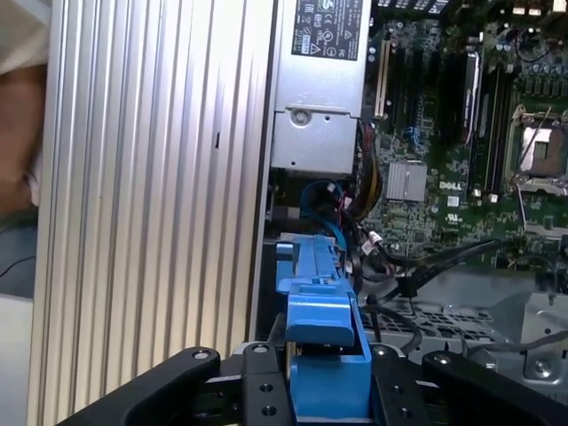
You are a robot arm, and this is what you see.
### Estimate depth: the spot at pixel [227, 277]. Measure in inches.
17.3 inches

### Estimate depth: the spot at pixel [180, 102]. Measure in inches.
17.0 inches

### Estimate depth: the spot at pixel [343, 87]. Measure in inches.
10.4 inches

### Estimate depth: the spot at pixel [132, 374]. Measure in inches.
17.6 inches

